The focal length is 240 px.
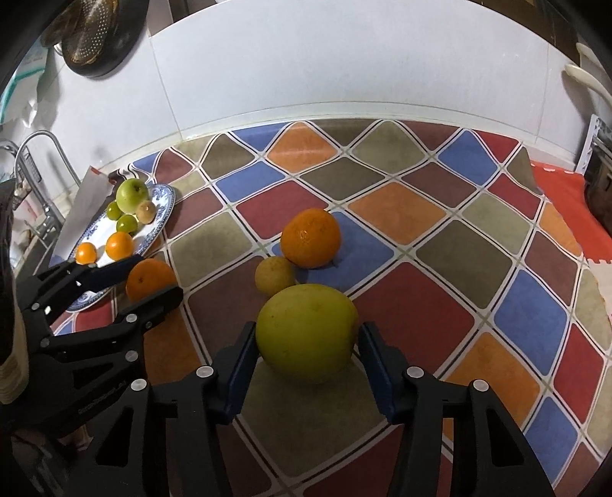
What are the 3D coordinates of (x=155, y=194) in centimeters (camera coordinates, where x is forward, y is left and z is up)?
(26.7, 21.4, 9.6)

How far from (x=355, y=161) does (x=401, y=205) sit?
0.310 feet

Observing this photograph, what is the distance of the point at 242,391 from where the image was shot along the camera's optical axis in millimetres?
79

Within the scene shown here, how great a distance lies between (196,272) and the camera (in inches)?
6.97

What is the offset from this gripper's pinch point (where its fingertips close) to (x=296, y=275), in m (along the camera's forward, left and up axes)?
(0.033, 0.010, 0.028)

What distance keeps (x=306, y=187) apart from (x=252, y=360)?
0.596 feet

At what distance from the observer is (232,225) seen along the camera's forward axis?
0.208 m

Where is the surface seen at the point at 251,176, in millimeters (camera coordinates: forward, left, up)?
(262, 69, 104)

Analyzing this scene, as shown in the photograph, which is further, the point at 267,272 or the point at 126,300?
the point at 126,300

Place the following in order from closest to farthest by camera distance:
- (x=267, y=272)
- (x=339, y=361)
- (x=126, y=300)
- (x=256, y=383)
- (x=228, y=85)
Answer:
(x=339, y=361) < (x=256, y=383) < (x=267, y=272) < (x=126, y=300) < (x=228, y=85)

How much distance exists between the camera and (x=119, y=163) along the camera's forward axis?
0.333 metres

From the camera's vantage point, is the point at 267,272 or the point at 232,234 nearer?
the point at 267,272

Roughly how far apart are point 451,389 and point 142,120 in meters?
0.490

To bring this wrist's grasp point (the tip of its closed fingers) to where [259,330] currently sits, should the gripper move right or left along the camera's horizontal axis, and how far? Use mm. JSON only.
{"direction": "left", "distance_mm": 23}

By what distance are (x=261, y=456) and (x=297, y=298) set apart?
0.292ft

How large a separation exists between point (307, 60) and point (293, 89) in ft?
0.151

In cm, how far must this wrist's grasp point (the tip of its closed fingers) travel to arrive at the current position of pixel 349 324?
3.6

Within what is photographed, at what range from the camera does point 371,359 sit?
0.089 meters

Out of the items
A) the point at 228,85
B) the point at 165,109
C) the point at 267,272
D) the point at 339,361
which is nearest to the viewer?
the point at 339,361

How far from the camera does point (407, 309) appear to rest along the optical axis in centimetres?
13.6

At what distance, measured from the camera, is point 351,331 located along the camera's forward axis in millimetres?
99

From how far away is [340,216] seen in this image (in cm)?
19.6

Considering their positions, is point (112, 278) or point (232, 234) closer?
point (112, 278)

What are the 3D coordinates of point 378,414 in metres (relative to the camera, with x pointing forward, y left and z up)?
(0.100, -0.036, -0.078)

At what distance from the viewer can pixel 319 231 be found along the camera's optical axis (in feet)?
0.465

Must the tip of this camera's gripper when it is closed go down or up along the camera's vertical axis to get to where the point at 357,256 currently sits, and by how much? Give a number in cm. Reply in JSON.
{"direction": "up", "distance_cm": 4.2}
